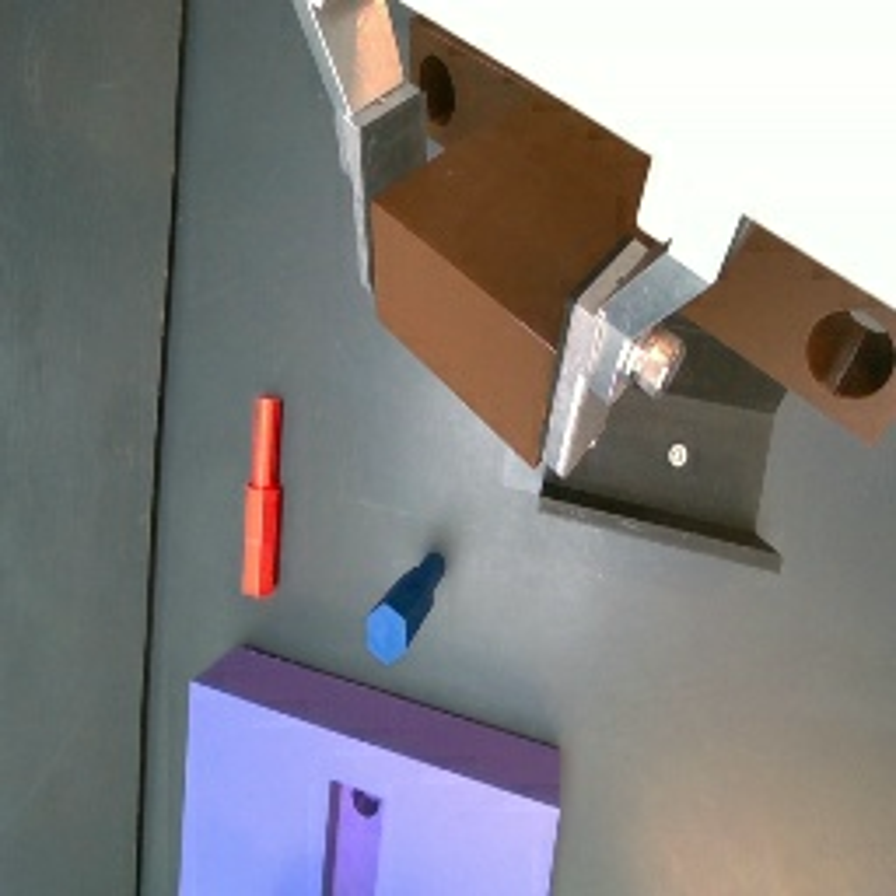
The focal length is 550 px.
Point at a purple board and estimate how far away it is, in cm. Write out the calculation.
Position in the image: (306, 782)
Edges: (187, 771), (558, 771)
Apparent span = 558 - 187 = 371 px
Actual span ≈ 23.4 cm
Distance from the camera = focal length × actual span / apparent span = 550 × 23.4 / 371 = 34.7 cm
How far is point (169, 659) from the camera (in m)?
0.41
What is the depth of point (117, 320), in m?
0.37
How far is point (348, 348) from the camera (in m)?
0.36
